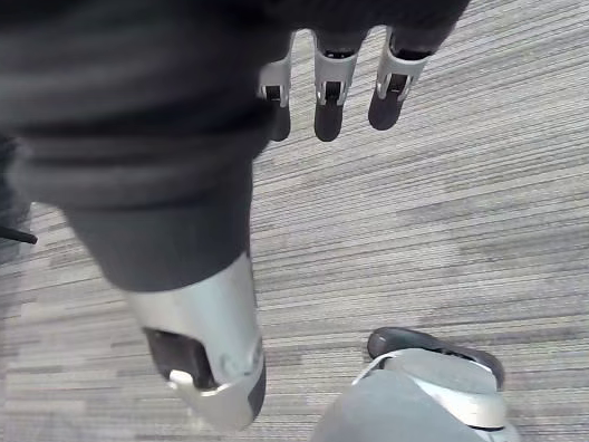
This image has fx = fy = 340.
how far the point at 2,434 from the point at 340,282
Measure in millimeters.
957mm

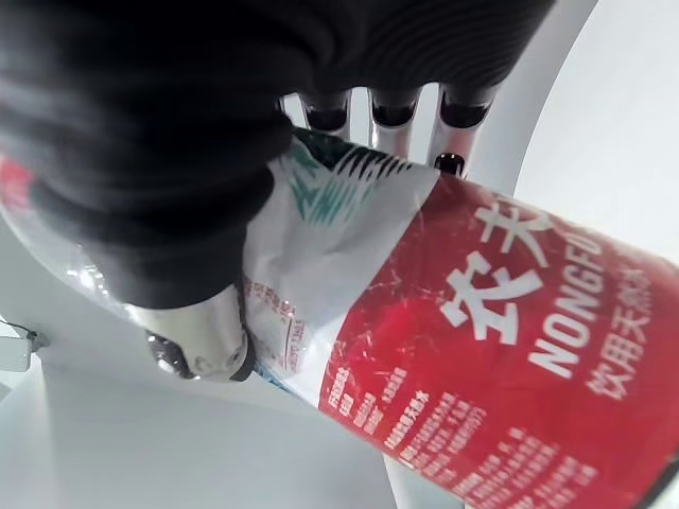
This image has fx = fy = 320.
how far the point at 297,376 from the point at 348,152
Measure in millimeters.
57mm

